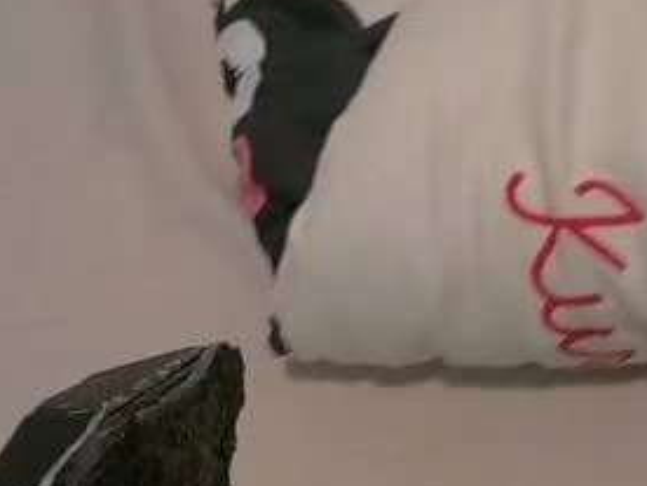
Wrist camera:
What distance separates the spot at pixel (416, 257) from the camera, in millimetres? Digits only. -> 317
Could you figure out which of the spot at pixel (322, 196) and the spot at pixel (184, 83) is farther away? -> spot at pixel (184, 83)
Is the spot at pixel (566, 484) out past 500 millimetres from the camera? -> No
